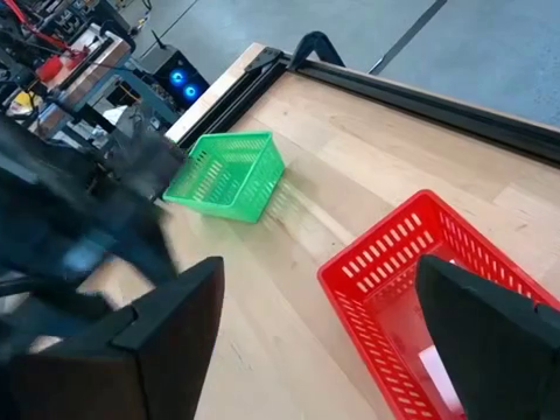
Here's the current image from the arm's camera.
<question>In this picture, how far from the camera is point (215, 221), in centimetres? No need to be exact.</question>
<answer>53cm</answer>
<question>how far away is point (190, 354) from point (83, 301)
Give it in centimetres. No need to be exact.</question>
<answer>19cm</answer>
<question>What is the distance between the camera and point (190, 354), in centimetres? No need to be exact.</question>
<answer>8cm</answer>
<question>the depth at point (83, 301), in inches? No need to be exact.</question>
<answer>9in</answer>
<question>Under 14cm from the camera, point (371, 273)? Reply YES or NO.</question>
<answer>NO</answer>
